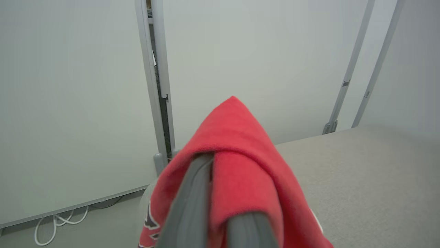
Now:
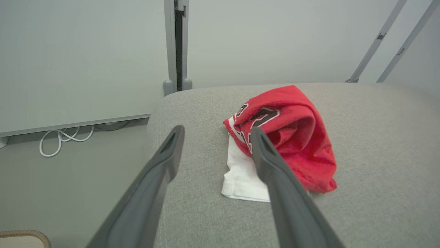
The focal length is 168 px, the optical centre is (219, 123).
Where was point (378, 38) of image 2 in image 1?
[343, 85]
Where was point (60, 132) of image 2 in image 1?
[55, 216]
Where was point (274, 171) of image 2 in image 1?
out of view
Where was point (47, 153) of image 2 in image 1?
[42, 241]
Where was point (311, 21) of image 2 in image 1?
[279, 86]
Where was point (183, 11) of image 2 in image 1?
[166, 98]
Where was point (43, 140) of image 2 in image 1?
[38, 226]
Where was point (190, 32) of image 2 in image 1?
[174, 113]
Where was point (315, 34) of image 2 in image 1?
[285, 94]
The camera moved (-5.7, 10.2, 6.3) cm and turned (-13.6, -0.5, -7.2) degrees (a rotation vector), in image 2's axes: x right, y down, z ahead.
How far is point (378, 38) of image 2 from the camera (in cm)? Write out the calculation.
Match in image 1: (343, 85)
Lens distortion: too large to triangulate
Estimated depth: about 86.7 cm
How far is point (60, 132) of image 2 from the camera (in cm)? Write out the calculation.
Match in image 1: (55, 216)
Lens distortion: too large to triangulate
Estimated depth: about 70.4 cm
